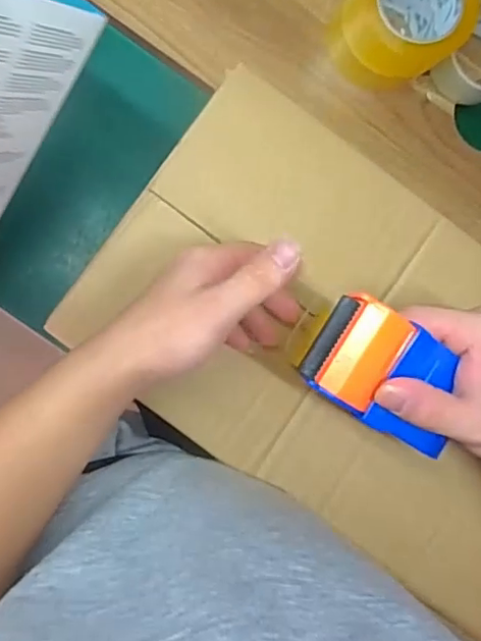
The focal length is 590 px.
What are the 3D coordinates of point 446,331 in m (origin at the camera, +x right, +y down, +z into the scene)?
(0.120, 0.005, 0.365)

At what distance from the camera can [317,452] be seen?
46.6 centimetres

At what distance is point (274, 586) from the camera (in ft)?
0.999

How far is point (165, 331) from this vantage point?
330 millimetres

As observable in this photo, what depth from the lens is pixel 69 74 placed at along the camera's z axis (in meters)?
0.347

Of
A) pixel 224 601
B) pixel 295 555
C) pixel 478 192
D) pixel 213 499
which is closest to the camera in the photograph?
pixel 224 601

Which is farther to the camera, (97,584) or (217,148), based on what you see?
(217,148)

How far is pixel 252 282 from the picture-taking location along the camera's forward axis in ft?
1.062

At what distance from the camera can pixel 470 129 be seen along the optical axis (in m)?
0.674

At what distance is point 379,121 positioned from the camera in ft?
2.015

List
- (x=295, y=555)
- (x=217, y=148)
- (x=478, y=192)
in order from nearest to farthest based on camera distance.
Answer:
(x=295, y=555), (x=217, y=148), (x=478, y=192)

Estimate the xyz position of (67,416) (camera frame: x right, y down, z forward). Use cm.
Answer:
(-9.5, 5.1, 32.2)

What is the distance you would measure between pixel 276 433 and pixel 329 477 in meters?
0.053

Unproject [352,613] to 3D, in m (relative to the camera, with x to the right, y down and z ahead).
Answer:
(0.050, 0.134, 0.301)

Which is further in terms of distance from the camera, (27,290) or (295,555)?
(27,290)

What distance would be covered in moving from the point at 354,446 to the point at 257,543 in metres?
0.157

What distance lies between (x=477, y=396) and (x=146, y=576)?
0.667 feet

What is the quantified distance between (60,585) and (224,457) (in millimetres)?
163

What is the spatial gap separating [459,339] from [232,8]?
0.414 meters

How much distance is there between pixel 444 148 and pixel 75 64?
0.422 m

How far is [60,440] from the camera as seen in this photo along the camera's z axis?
0.325 meters

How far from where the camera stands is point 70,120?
562 mm

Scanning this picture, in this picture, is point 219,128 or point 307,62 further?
point 307,62
